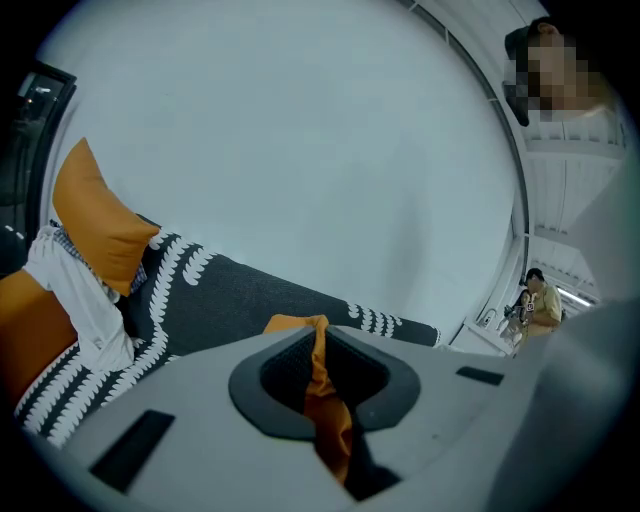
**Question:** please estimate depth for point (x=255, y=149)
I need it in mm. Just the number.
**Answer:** 345

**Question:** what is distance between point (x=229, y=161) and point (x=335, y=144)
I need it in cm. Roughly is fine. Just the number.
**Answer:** 31

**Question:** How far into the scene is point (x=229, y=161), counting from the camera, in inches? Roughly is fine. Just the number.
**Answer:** 13

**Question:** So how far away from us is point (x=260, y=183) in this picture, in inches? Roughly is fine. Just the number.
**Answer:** 15

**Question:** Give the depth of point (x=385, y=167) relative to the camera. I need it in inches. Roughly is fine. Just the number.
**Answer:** 18

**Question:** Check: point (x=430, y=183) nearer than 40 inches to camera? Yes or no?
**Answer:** yes

